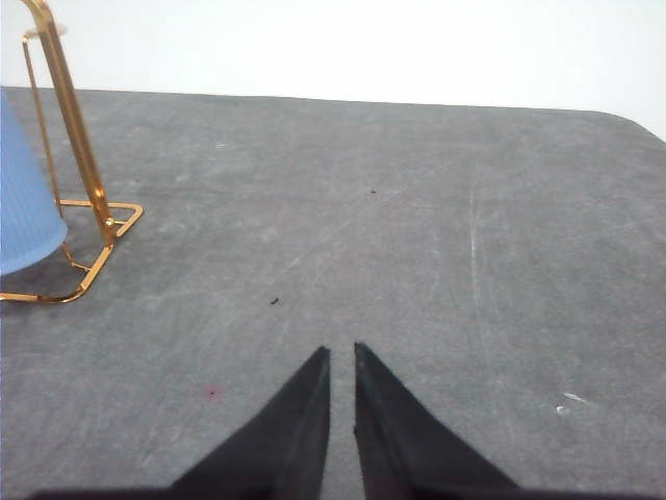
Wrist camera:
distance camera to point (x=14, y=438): 0.222 m
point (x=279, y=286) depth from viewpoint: 0.324 m
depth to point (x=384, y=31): 0.637 m
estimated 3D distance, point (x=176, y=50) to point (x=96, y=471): 0.595 m
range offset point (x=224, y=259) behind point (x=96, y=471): 0.137 m
